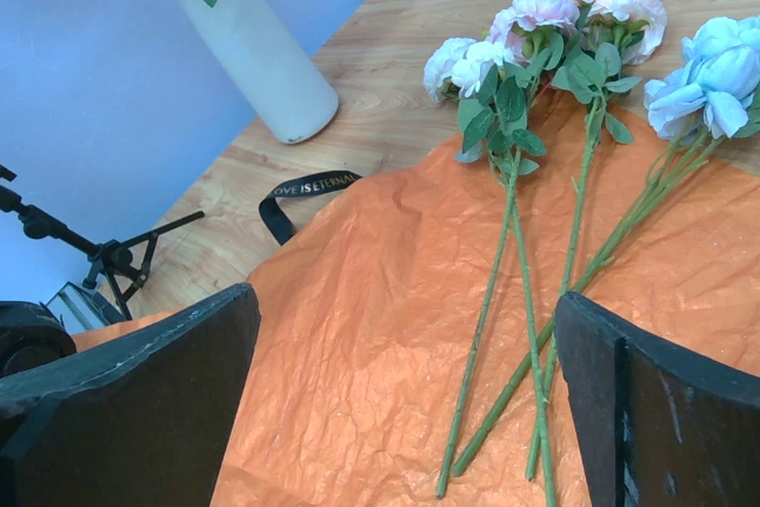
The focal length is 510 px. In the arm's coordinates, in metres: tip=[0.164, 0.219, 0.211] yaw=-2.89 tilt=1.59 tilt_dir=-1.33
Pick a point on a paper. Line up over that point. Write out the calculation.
Paper: pixel (746, 277)
Going straight down, the gripper lands at: (562, 478)
Gap right in the image ≈ 0.133 m
Gap up in the image ≈ 0.101 m
Image right, in the arm's axes = (cos(yaw), sin(yaw)) = (cos(-2.89), sin(-2.89)) = (-0.969, -0.249)
Image up, in the arm's axes = (-sin(yaw), cos(yaw)) = (0.249, -0.969)
Move = gap right × image right + gap up × image up = 0.133 × (-0.969, -0.249) + 0.101 × (0.249, -0.969) = (-0.104, -0.131) m
New position = tip + move = (0.164, 0.219) + (-0.104, -0.131) = (0.060, 0.088) m
Length of the move = √((-0.104)² + (-0.131)²) = 0.167 m
Lined up before moving (within 0.02 m)? 0.167 ≥ 0.02, so no
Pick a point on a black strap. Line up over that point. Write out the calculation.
Black strap: pixel (324, 182)
Going straight down, the gripper lands at: (562, 478)
Gap right in the image ≈ -0.205 m
Gap up in the image ≈ 0.328 m
Image right, in the arm's axes = (cos(yaw), sin(yaw)) = (cos(-2.89), sin(-2.89)) = (-0.969, -0.249)
Image up, in the arm's axes = (-sin(yaw), cos(yaw)) = (0.249, -0.969)
Move = gap right × image right + gap up × image up = -0.205 × (-0.969, -0.249) + 0.328 × (0.249, -0.969) = (0.280, -0.267) m
New position = tip + move = (0.164, 0.219) + (0.280, -0.267) = (0.444, -0.048) m
Length of the move = √(0.280² + (-0.267)²) = 0.387 m
Lined up before moving (within 0.02 m)? 0.387 ≥ 0.02, so no
